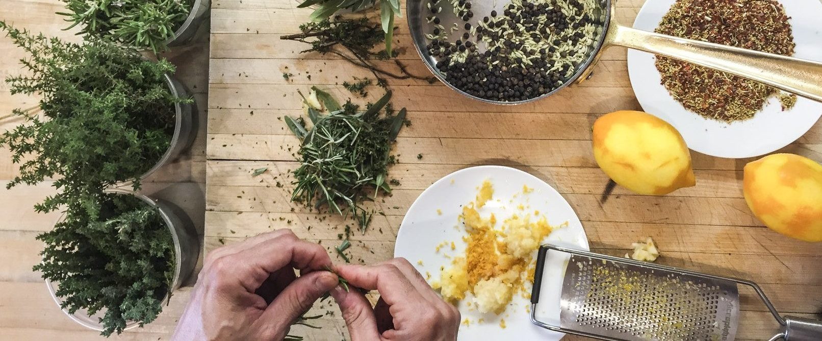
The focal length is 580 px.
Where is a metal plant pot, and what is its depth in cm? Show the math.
Position in the image: (180, 255)
Edges: (73, 319), (190, 221)
Size in pixels = sqrt((190 - 73)**2 + (319 - 221)**2) = 153 px
Actual size ~ 12.2 cm
Depth = focal length * actual size / size in pixels = 580 * 12.2 / 153 = 46.2 cm
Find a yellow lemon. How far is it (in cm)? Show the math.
Position in the image: (642, 152)
Edges: (593, 125), (695, 184)
Size in pixels = sqrt((695 - 593)**2 + (184 - 125)**2) = 118 px
Actual size ~ 8.0 cm
Depth = focal length * actual size / size in pixels = 580 * 8.0 / 118 = 39.3 cm
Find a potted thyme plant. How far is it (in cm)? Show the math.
Position in the image: (118, 259)
Edges: (48, 285), (190, 232)
Size in pixels = sqrt((190 - 48)**2 + (285 - 232)**2) = 152 px
Actual size ~ 11.2 cm
Depth = focal length * actual size / size in pixels = 580 * 11.2 / 152 = 42.7 cm
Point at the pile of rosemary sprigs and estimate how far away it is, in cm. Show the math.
Position in the image: (344, 154)
Edges: (331, 212), (354, 104)
Size in pixels = sqrt((354 - 331)**2 + (212 - 104)**2) = 110 px
Actual size ~ 8.5 cm
Depth = focal length * actual size / size in pixels = 580 * 8.5 / 110 = 44.8 cm
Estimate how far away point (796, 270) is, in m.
0.457
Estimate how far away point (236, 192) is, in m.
0.469
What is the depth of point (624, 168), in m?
0.402
